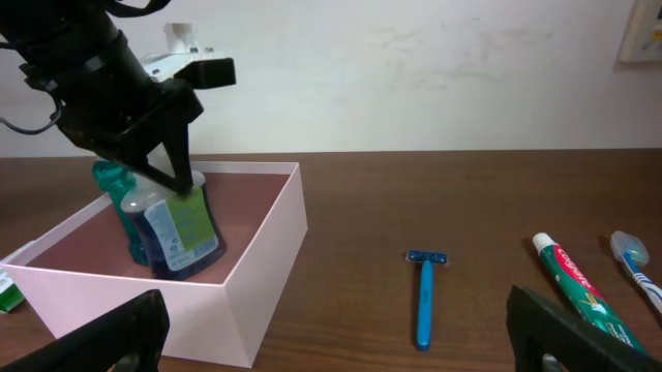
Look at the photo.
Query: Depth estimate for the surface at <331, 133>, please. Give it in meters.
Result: It's 0.622 meters away.
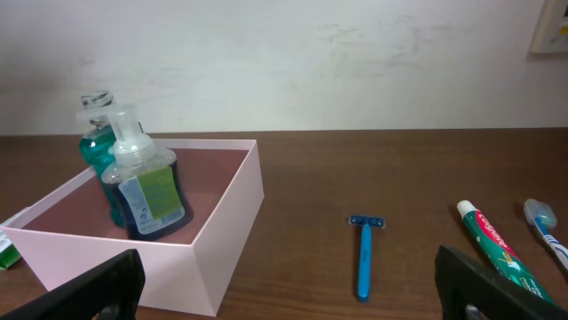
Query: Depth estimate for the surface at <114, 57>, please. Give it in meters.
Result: It's 0.616 meters away.
